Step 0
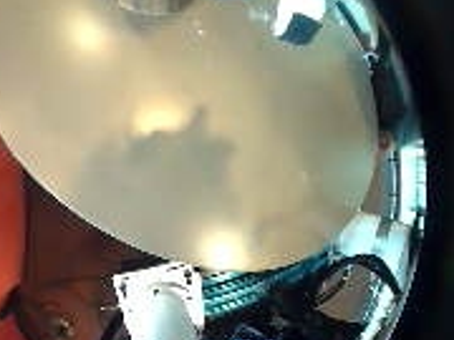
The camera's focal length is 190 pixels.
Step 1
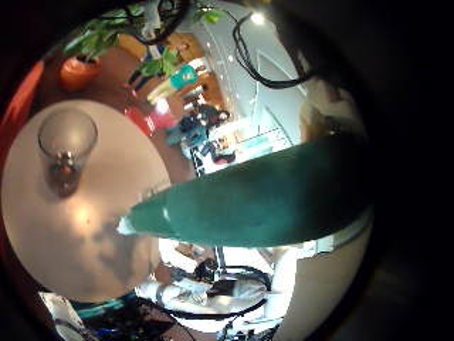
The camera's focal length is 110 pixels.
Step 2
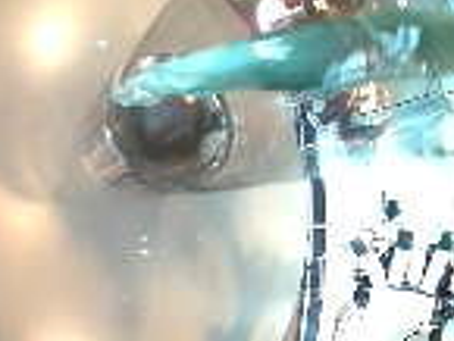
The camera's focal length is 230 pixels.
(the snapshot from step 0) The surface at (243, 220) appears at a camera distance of 0.25 m.
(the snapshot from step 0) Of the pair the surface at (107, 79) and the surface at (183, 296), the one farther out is the surface at (183, 296).
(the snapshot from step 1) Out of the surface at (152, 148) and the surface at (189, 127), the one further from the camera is the surface at (189, 127).
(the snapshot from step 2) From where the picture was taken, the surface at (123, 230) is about 0.22 m away.
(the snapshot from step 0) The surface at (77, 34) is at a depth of 0.16 m.
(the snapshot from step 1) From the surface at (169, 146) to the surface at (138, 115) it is 1.43 m.
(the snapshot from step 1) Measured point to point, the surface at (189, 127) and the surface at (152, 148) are 2.18 m apart.
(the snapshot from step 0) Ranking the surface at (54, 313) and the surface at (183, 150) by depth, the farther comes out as the surface at (54, 313).
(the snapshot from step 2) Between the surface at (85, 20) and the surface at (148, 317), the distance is 0.34 m.
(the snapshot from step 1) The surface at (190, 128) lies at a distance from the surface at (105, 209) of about 2.66 m.
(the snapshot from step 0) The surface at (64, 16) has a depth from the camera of 0.15 m.
